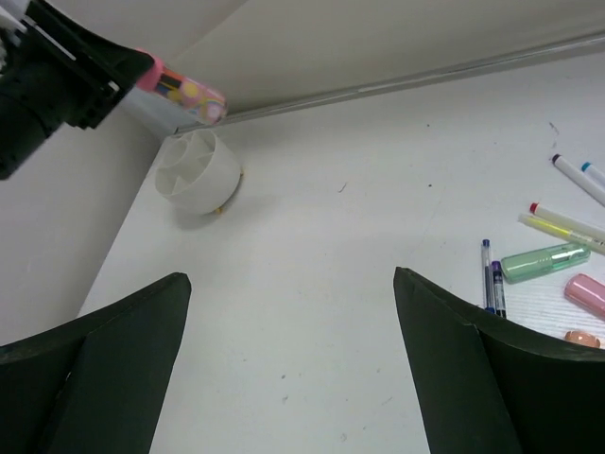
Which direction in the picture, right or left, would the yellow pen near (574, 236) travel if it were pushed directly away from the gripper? Right
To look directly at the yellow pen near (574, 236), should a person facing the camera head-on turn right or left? Left
